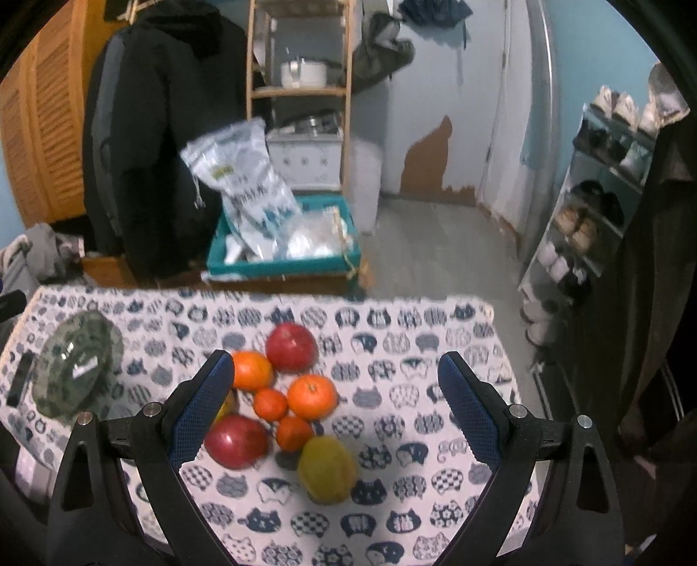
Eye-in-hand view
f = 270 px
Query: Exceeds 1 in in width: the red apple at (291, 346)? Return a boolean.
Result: True
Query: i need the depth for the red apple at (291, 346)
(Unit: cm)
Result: The depth is 33.4 cm.
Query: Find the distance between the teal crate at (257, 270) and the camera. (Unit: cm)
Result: About 56.7 cm from the camera.
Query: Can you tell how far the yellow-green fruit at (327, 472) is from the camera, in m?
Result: 0.220 m, roughly.
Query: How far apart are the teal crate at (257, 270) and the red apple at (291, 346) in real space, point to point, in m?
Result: Roughly 0.282 m in a straight line.
